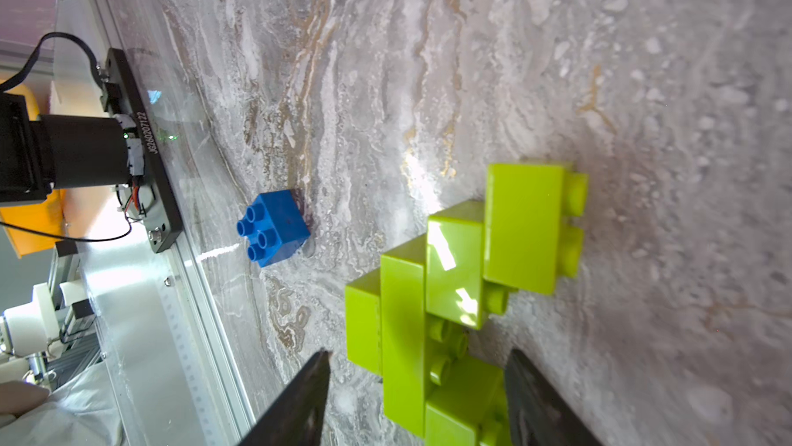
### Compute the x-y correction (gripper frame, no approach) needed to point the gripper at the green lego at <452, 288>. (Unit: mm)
right by 12 and up by 23

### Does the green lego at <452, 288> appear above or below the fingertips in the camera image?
above

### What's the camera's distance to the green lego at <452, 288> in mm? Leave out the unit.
93

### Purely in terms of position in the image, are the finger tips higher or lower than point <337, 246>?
lower

